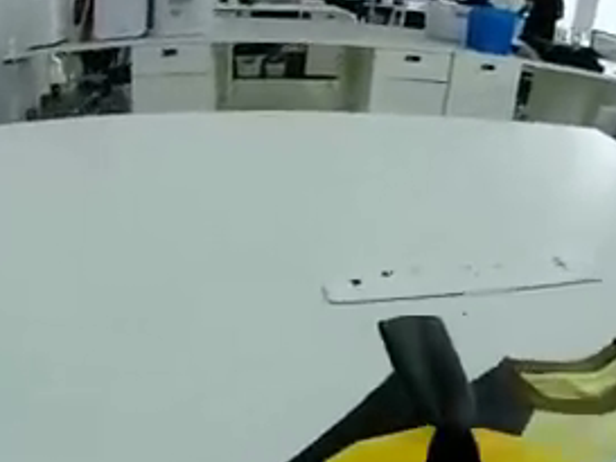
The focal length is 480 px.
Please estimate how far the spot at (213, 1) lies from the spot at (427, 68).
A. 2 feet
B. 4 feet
B
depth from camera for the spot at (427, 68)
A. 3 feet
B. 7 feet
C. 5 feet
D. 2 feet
B
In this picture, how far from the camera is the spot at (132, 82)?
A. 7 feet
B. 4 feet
A
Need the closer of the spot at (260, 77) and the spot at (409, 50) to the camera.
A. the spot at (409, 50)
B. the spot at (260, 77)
A
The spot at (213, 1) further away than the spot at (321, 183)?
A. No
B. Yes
B
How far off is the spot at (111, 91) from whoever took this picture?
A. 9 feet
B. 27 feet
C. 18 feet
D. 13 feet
A
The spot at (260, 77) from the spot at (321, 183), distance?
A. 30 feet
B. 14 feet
B
